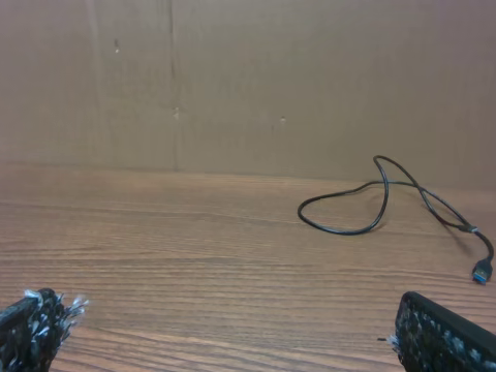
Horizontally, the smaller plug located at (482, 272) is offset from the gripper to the right.
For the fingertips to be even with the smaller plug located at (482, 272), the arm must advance 0.236 meters.
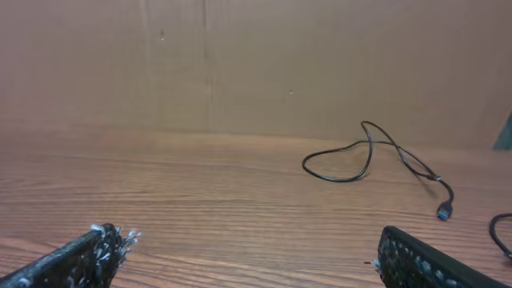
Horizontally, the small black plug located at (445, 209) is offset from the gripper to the right.
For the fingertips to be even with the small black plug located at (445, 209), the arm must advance 0.241 meters.
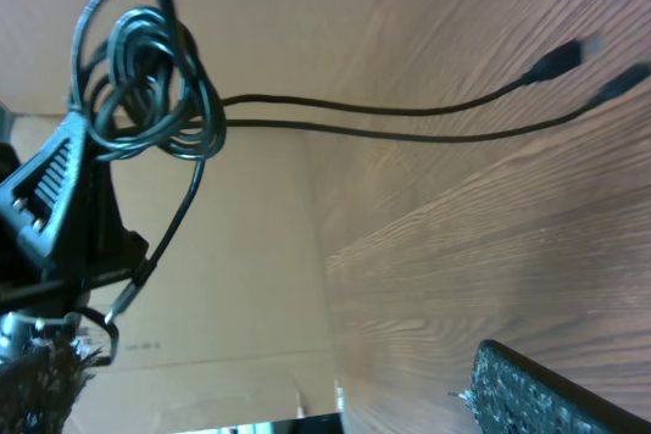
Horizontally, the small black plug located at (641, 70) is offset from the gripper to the right.
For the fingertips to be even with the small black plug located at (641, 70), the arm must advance 0.234 meters.
